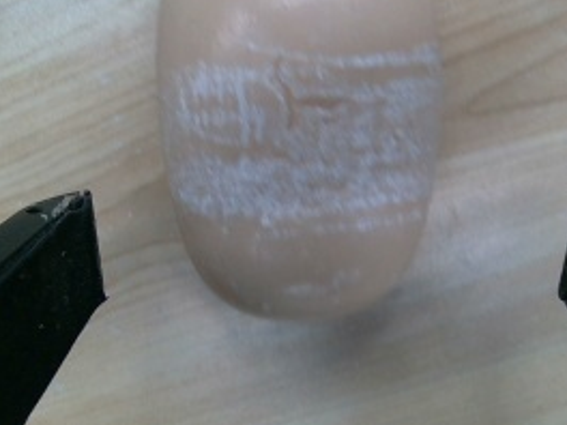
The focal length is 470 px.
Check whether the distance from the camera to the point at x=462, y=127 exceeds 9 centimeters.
yes
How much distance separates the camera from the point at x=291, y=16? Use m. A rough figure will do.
about 0.08 meters
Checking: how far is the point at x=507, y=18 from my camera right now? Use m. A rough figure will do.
about 0.10 meters
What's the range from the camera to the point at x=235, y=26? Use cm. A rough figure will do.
about 8 centimeters
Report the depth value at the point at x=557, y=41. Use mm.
about 105 millimeters
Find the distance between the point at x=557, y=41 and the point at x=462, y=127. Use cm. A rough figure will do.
about 3 centimeters
